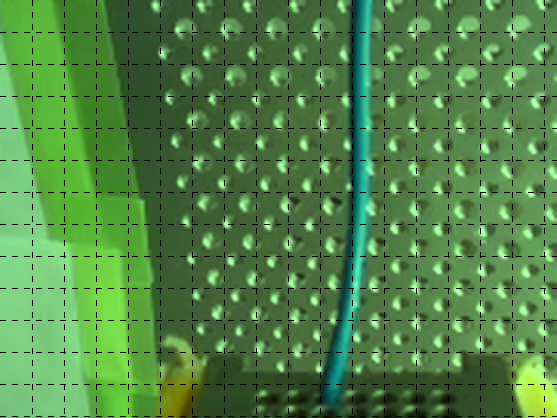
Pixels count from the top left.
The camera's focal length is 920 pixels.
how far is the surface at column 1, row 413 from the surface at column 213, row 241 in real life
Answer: approximately 18cm
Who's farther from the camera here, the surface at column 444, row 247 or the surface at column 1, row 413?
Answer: the surface at column 1, row 413
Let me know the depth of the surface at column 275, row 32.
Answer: approximately 40cm
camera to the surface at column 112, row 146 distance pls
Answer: approximately 44cm
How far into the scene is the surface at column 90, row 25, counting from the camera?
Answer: approximately 41cm
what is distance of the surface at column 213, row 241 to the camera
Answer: approximately 45cm
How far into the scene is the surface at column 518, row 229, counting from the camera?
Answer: approximately 41cm
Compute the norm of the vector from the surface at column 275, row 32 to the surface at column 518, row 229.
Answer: approximately 14cm
